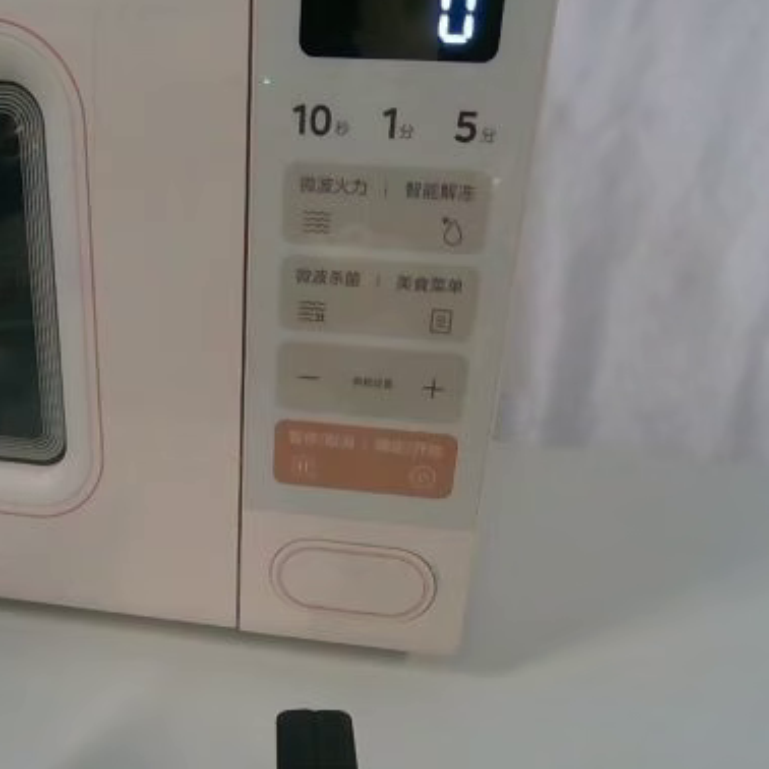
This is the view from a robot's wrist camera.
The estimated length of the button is 5.8 cm.
